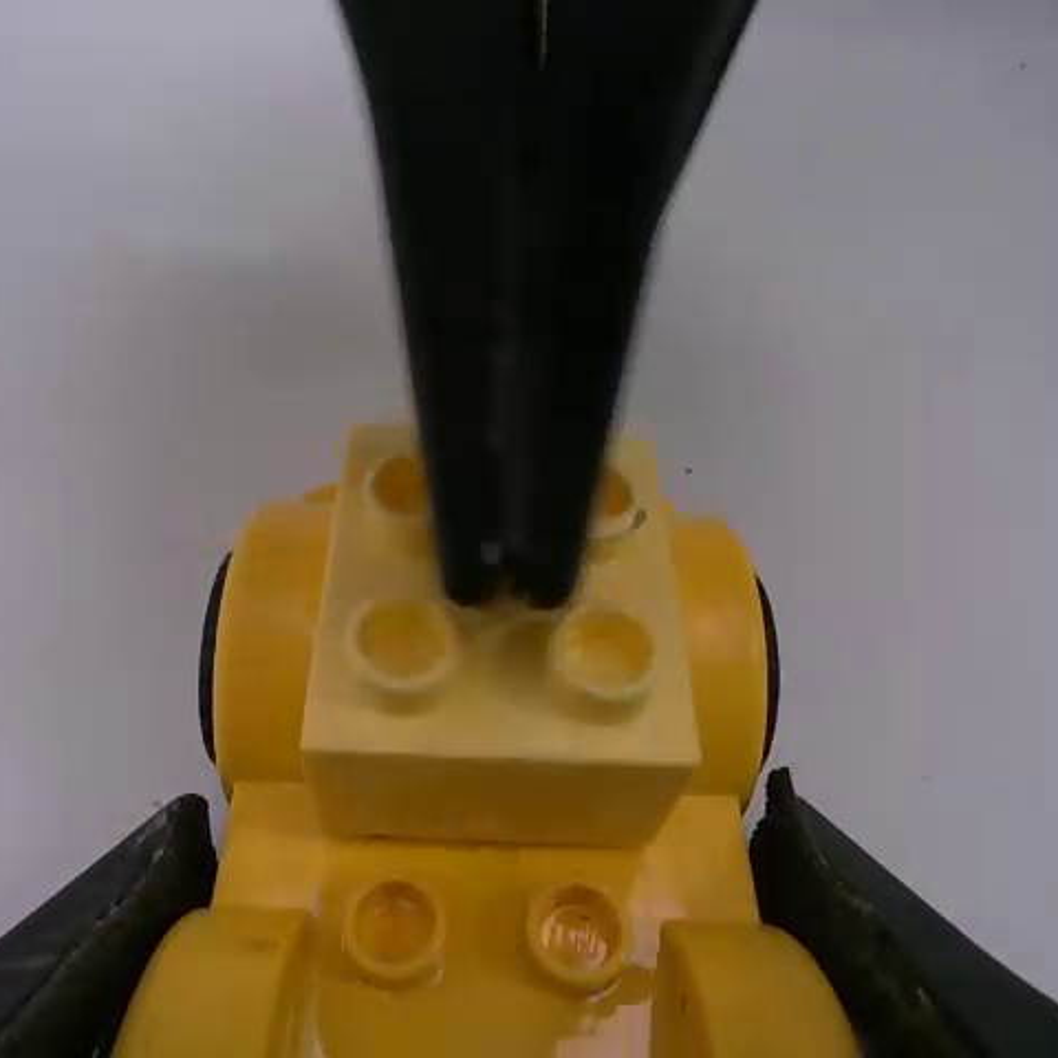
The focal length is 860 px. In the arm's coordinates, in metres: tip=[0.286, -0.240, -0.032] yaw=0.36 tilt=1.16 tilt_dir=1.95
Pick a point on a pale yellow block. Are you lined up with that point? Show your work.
Pale yellow block: at (501, 772)
Going straight down, the gripper lands at: (468, 849)
Error right in the image ≈ 0.005 m
Error up in the image ≈ -0.005 m (as if seen from straight overhead; perspective puts the point's pixel above the landing spot)
Image right, in the arm's axes = (cos(yaw), sin(yaw)) = (cos(0.36), sin(0.36)) = (0.936, 0.352)
Image up, in the arm's axes = (-sin(yaw), cos(yaw)) = (-0.352, 0.936)
Move = error right × image right + error up × image up = 0.005 × (0.936, 0.352) + (-0.005) × (-0.352, 0.936) = (0.006, -0.003) m
New position = tip + move = (0.286, -0.240) + (0.006, -0.003) = (0.292, -0.243) m
Distance to move = √(0.006² + (-0.003)²) = 0.007 m
Lined up (within 0.02 m)? 0.007 < 0.02, so yes
